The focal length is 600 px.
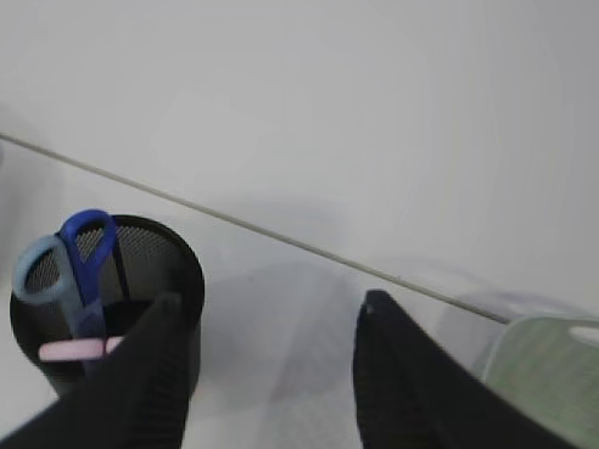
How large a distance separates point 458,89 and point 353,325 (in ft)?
0.760

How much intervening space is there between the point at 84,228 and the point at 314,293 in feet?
0.552

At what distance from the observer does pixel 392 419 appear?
9.6 centimetres

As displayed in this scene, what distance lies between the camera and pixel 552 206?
17.47 inches

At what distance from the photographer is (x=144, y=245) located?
294mm

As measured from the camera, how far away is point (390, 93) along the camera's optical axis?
48.5 cm

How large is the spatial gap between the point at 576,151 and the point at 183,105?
0.307 metres

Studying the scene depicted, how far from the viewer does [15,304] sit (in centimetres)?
25.2

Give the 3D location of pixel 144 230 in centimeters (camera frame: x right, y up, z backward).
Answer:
(-7.4, -0.3, -28.4)

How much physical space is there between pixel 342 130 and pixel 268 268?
13.3 centimetres

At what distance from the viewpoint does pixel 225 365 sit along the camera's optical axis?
0.355 m

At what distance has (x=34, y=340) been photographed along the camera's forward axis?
0.822 feet

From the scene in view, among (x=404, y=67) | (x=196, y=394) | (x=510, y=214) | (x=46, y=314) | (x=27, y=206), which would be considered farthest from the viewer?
(x=404, y=67)

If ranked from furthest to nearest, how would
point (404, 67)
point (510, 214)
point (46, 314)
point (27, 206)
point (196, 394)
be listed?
1. point (404, 67)
2. point (510, 214)
3. point (27, 206)
4. point (196, 394)
5. point (46, 314)

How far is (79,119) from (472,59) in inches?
12.98

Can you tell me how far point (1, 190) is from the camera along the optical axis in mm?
396

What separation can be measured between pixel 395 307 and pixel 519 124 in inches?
16.27

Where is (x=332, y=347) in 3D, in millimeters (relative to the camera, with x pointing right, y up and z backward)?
(20, -74, -369)

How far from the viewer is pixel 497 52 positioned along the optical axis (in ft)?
1.717

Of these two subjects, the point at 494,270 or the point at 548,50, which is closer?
the point at 494,270

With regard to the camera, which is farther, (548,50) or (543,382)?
(548,50)

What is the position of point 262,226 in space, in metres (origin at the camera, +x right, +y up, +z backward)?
(-0.025, -0.002, -0.406)

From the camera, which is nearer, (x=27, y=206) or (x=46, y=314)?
(x=46, y=314)
